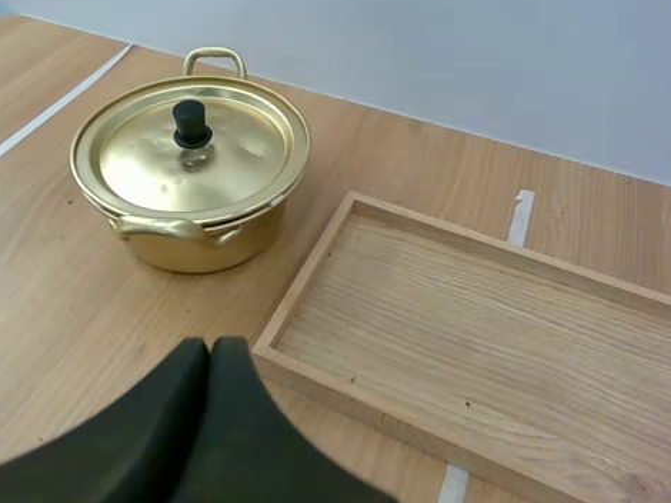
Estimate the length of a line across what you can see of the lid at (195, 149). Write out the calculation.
Actual size ≈ 16.7 cm
Edge pixels: (73, 149), (307, 149)
Apparent size = 307 − 73 = 234 px
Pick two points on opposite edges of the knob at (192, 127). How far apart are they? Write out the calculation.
Actual size ≈ 3.3 cm
Edge pixels: (189, 98), (194, 147)
Apparent size = √((194 − 189)² + (147 − 98)²) = 49 px
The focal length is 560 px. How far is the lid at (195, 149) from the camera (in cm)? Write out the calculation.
Distance from the camera = focal length × actual size ÷ apparent size = 560 × 16.7 ÷ 234 = 40.0 cm
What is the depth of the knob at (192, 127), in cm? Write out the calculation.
Distance from the camera = focal length × actual size ÷ apparent size = 560 × 3.3 ÷ 49 = 37.7 cm
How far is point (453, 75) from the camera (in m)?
0.49
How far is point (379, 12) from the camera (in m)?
0.48
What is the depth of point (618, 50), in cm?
41.8
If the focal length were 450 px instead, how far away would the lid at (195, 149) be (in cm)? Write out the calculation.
Distance from the camera = focal length × actual size ÷ apparent size = 450 × 16.7 ÷ 234 = 32.1 cm
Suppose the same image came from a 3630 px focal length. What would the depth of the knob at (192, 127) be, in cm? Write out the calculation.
Distance from the camera = focal length × actual size ÷ apparent size = 3630 × 3.3 ÷ 49 = 244.5 cm
